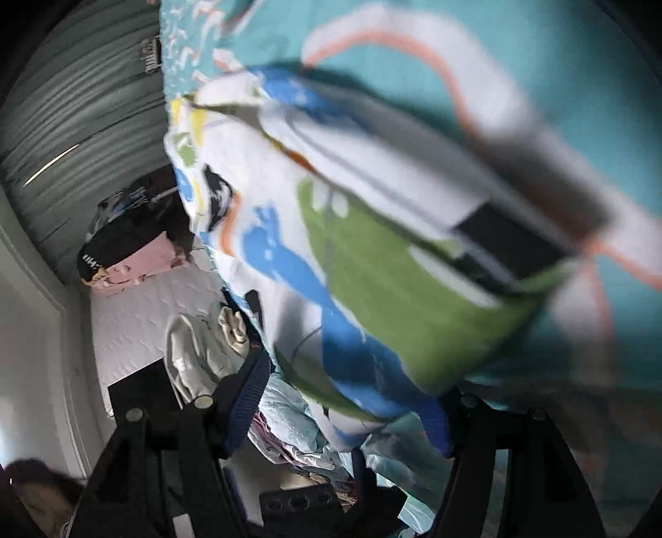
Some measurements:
closest to cam between the spot at (195, 291) and the spot at (220, 343)?
=> The spot at (220, 343)
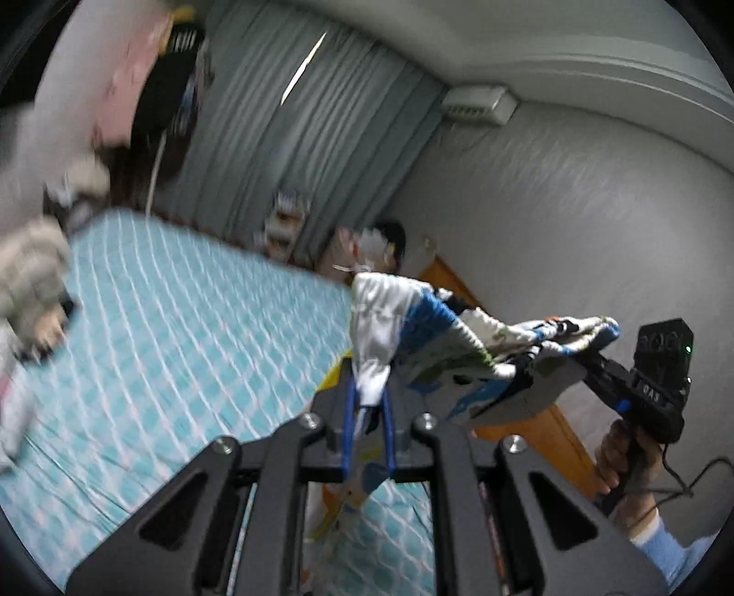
closest to cam between the spot at (214, 206) and the turquoise lattice-pattern bedspread @ (183, 321)?
=> The turquoise lattice-pattern bedspread @ (183, 321)
